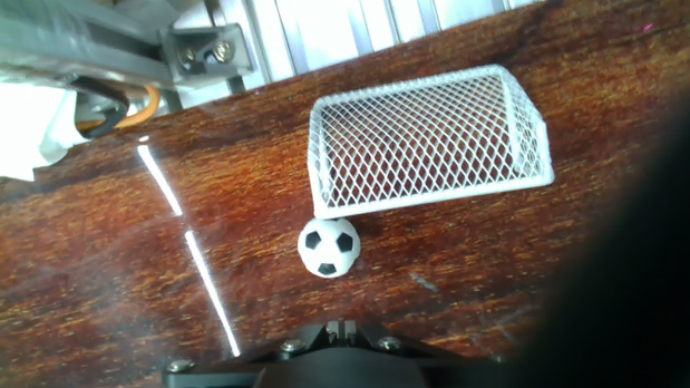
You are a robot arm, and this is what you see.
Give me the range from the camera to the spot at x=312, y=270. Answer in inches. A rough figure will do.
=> Approx. 11 inches.
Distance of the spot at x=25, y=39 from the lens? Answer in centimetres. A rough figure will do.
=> Approx. 16 centimetres.
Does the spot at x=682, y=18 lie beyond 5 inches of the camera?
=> Yep.
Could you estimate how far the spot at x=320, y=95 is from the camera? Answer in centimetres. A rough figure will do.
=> Approx. 30 centimetres.
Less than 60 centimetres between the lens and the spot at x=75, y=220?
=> Yep.
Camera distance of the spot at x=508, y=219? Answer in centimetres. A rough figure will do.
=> Approx. 29 centimetres.
